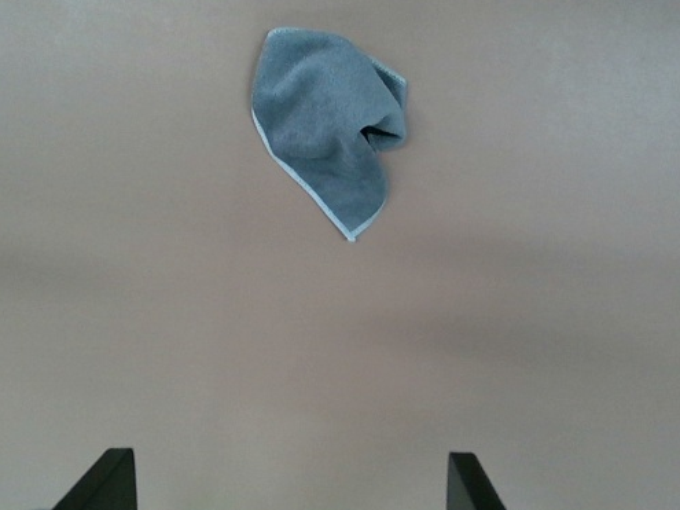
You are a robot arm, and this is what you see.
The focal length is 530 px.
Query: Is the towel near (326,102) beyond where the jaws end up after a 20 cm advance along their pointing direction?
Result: Yes
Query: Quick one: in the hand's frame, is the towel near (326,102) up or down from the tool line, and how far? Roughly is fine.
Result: 18 cm up
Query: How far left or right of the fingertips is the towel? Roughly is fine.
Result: 1 cm to the right
